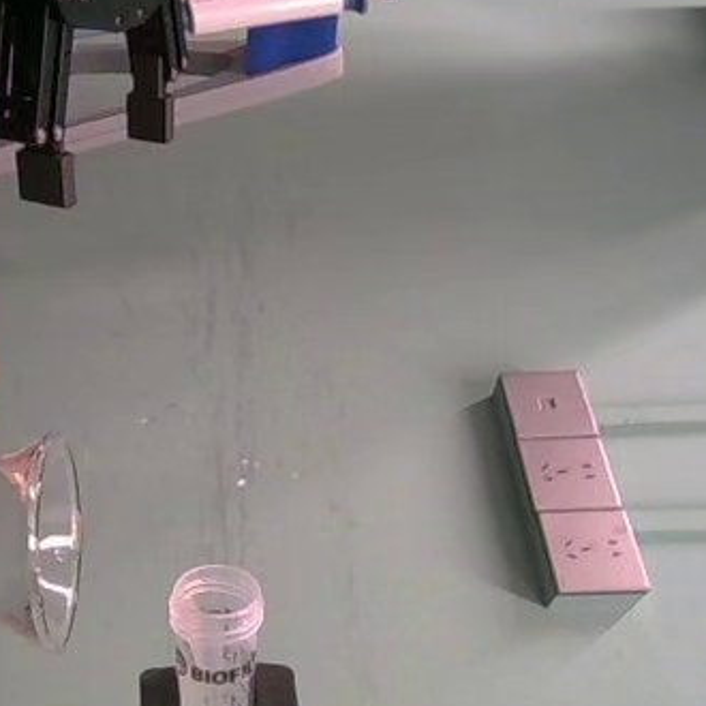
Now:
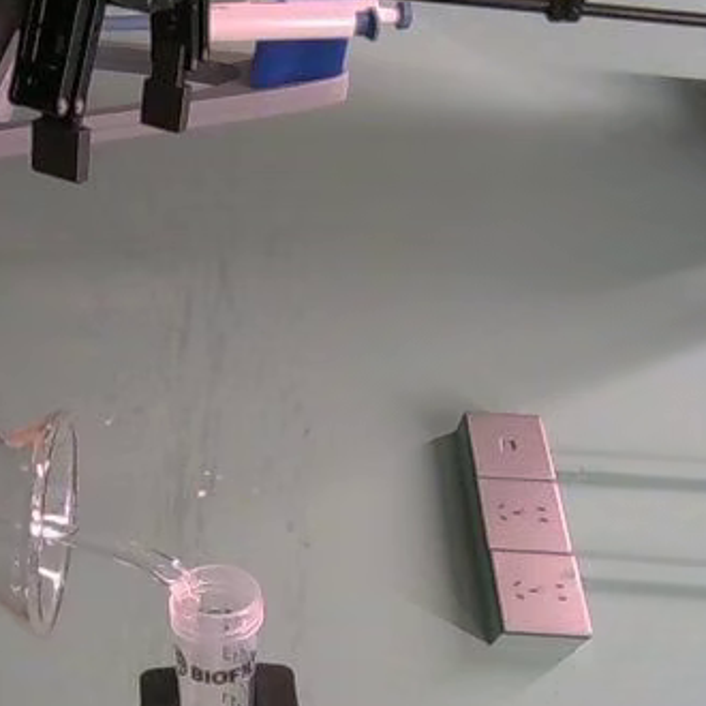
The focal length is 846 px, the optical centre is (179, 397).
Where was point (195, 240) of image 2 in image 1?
[212, 230]
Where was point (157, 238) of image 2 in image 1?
[174, 232]
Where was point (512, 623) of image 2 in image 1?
[566, 584]
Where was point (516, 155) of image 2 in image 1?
[530, 107]
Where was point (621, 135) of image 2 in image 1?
[638, 75]
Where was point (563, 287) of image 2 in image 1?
[591, 237]
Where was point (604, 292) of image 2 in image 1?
[634, 237]
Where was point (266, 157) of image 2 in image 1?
[275, 139]
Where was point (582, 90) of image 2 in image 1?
[594, 33]
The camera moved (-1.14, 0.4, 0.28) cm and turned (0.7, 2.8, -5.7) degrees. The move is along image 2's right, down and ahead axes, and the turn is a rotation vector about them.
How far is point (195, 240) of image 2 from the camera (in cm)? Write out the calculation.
Match in image 1: (212, 230)
Lens distortion: small
Without the rotation = (212, 230) rotated by (-0.7, -2.8, 5.7) degrees = (187, 243)
Shift in x = 187 - 195 = -8 px, too small to triangulate
Depth ≈ 110.3 cm
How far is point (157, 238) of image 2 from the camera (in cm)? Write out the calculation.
Match in image 1: (174, 232)
Lens distortion: small
Without the rotation = (174, 232) rotated by (-0.7, -2.8, 5.7) degrees = (149, 241)
Shift in x = 149 - 157 = -8 px, too small to triangulate
Depth ≈ 110.1 cm
